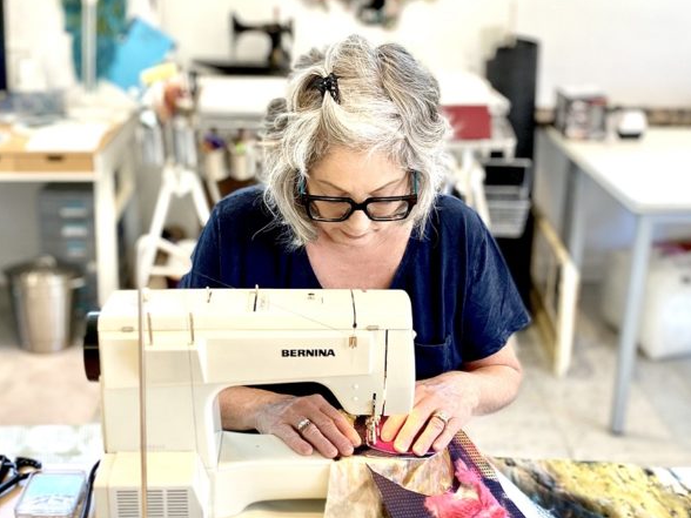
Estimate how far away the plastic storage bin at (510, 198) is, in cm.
327.3
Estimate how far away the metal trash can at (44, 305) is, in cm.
325.2
